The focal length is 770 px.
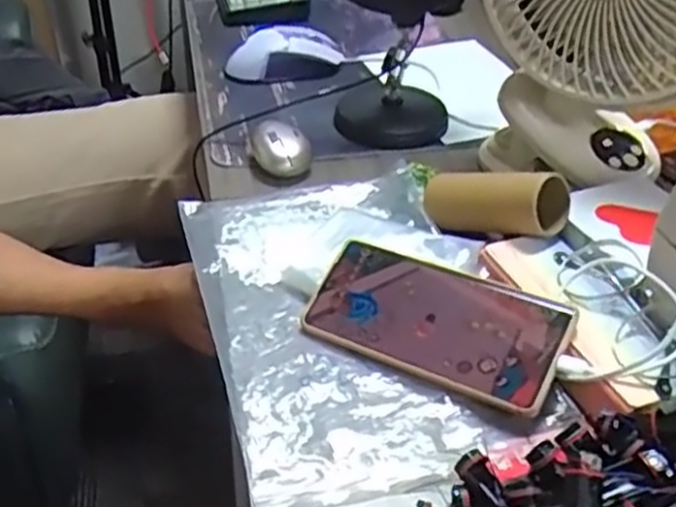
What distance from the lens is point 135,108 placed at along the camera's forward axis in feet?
3.52

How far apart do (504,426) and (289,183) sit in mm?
299

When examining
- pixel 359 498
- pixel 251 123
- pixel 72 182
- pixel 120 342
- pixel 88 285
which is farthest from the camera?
pixel 120 342

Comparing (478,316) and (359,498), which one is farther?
(478,316)

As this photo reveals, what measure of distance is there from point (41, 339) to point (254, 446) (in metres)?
0.67

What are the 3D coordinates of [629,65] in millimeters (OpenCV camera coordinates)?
(218, -140, 598)

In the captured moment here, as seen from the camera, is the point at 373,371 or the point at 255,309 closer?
the point at 373,371

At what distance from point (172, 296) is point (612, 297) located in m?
0.43

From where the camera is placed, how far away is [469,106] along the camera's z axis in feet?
2.86

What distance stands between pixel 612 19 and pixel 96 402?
1.18 m

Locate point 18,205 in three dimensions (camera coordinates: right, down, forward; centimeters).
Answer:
(-45.5, -6.8, 107.4)

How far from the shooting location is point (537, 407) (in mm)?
448

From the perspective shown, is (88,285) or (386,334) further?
(88,285)

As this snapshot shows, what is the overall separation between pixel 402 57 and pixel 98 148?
519 millimetres

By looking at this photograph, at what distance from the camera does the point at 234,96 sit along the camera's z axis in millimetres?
821

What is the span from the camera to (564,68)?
0.60 meters

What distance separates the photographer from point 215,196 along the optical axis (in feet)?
2.12

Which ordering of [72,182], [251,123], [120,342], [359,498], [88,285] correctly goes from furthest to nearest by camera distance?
[120,342]
[72,182]
[88,285]
[251,123]
[359,498]

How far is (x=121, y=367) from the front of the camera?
149.2 centimetres

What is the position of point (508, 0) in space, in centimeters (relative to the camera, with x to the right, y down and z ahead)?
(13.1, -19.5, 61.1)

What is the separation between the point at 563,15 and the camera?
588 mm

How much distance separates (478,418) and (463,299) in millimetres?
77

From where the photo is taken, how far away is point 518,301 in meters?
0.48
